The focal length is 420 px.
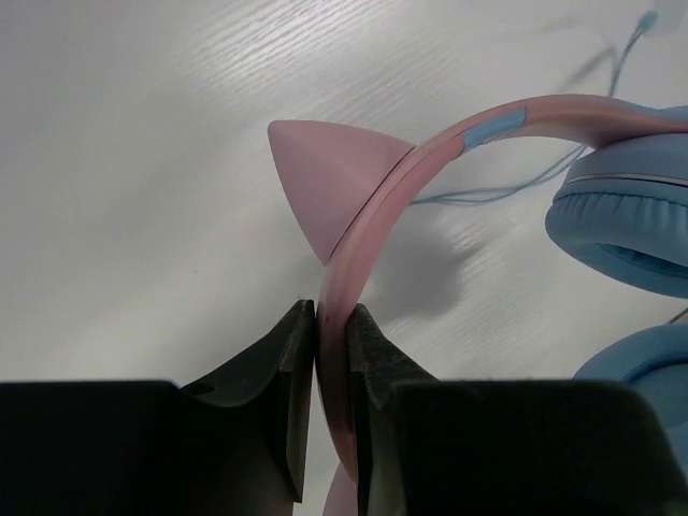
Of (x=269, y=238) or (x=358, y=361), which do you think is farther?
(x=269, y=238)

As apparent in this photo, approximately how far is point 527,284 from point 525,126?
194 millimetres

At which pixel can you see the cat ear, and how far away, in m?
[328,177], 0.139 m

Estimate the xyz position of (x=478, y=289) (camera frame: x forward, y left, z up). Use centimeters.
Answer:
(29.4, -9.2, -1.8)

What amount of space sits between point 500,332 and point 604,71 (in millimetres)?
192

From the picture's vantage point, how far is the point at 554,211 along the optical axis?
0.496ft

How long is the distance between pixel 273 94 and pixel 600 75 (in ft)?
0.718

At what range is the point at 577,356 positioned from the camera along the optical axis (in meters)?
0.321

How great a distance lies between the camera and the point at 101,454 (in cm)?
3.0

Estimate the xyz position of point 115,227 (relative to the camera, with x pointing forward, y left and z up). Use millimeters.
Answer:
(238, 132, 21)

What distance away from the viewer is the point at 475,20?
0.844 feet

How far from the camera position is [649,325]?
0.329m

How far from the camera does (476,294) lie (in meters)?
0.294

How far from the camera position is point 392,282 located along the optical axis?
0.917ft

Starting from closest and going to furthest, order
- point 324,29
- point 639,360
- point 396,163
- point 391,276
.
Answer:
point 396,163 → point 639,360 → point 324,29 → point 391,276

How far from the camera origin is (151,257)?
245 mm

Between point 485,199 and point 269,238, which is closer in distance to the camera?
point 269,238

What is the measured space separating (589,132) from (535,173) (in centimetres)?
15.7
